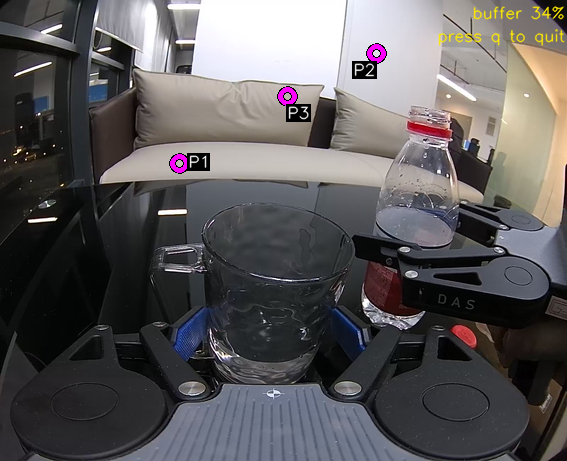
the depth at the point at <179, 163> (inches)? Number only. 31.0
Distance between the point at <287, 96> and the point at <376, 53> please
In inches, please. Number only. 32.4
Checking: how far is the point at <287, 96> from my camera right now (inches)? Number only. 44.9
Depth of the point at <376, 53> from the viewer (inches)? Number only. 51.1
